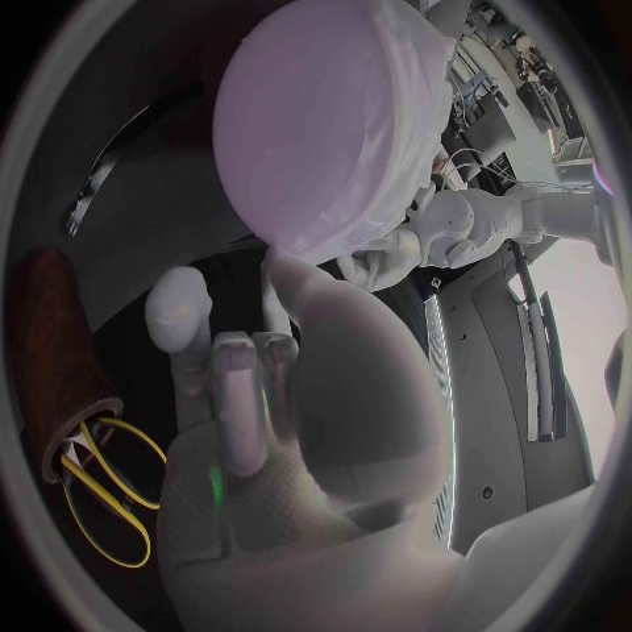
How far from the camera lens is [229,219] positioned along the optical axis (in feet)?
0.808

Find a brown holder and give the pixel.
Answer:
(53, 344)
